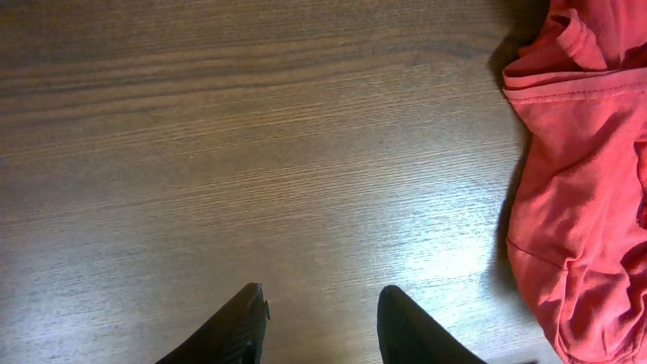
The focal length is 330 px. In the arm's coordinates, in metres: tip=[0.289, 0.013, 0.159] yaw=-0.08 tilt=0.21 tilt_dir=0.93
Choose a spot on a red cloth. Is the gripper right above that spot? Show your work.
Red cloth: pixel (576, 79)
Spot straight below the gripper: (298, 171)
Gap right in the image ≈ 0.182 m
Gap up in the image ≈ 0.070 m
Image right, in the arm's axes = (cos(yaw), sin(yaw)) = (cos(-0.08), sin(-0.08)) = (0.997, -0.080)
Image up, in the arm's axes = (-sin(yaw), cos(yaw)) = (0.080, 0.997)
Move = gap right * image right + gap up * image up = 0.182 * (0.997, -0.080) + 0.070 * (0.080, 0.997) = (0.187, 0.055) m
New position = tip + move = (0.289, 0.013) + (0.187, 0.055) = (0.476, 0.068) m
Length of the move = sqrt(0.187^2 + 0.055^2) = 0.195 m
Lined up (within 0.02 m)? 0.195 >= 0.02, so no
